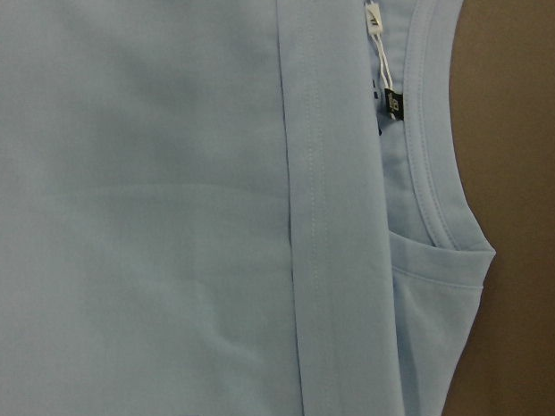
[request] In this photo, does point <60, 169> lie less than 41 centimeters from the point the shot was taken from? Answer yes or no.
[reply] yes
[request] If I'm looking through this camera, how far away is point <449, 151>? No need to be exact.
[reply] 22 centimeters
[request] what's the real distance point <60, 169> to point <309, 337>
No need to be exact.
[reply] 17 centimeters
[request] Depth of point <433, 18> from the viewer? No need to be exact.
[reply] 23 centimeters
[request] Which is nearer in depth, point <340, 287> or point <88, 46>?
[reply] point <340, 287>
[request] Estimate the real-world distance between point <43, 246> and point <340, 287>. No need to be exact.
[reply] 17 centimeters
